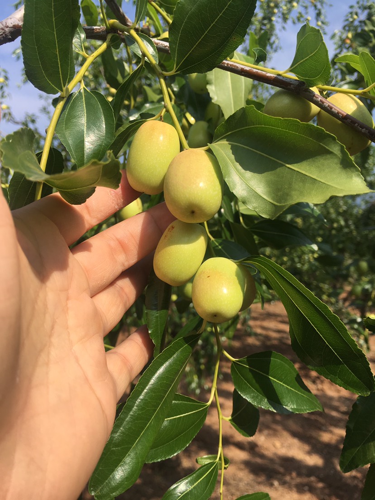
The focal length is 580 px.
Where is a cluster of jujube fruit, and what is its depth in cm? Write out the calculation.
Location: (189, 210)
Edges: (150, 120), (227, 320)
Span in pixels = √((227 - 150)² + (320 - 120)²) = 214 px
True span ≈ 10.4 cm
Distance from the camera = focal length × true span / span in pixels = 580 × 10.4 / 214 = 28.2 cm
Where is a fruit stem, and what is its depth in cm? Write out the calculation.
Location: (60, 106)
Edges: (35, 198), (111, 33)
Span in pixels = √((111 - 35)² + (198 - 33)²) = 182 px
True span ≈ 9.0 cm
Distance from the camera = focal length × true span / span in pixels = 580 × 9.0 / 182 = 28.7 cm
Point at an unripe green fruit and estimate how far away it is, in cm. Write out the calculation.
Location: (193, 186)
Edges: (192, 222), (195, 149)
Span in pixels = √((195 - 192)² + (222 - 149)²) = 73 px
True span ≈ 3.3 cm
Distance from the camera = focal length × true span / span in pixels = 580 × 3.3 / 73 = 26.2 cm
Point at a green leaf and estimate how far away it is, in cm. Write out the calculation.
Location: (282, 161)
Edges: (211, 145), (369, 190)
Span in pixels = √((369 - 211)² + (190 - 145)²) = 164 px
True span ≈ 7.2 cm
Distance from the camera = focal length × true span / span in pixels = 580 × 7.2 / 164 = 25.5 cm
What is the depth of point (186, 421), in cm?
31.8
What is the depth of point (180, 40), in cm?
27.9
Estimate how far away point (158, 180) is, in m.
0.29
